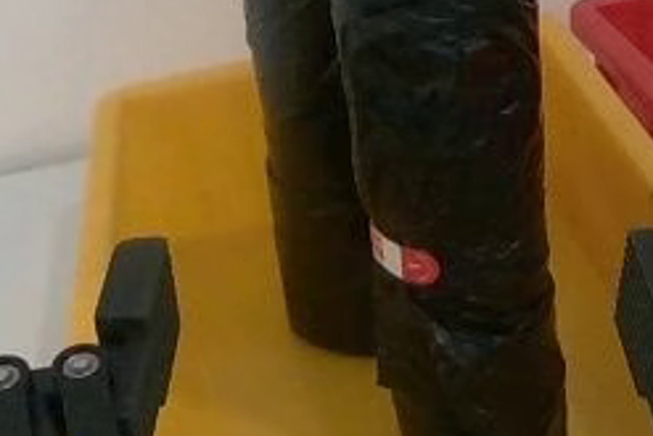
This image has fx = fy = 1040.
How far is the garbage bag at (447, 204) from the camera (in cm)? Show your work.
Actual span ≈ 4.5 cm
Edge pixels: (362, 211), (544, 198)
Span in pixels = sqrt((544 - 362)^2 + (211 - 198)^2) = 182 px
Depth = focal length * actual span / span in pixels = 1040 * 4.5 / 182 = 25.7 cm
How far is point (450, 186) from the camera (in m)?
0.241
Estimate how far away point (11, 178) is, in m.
0.487
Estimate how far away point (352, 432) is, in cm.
34.8
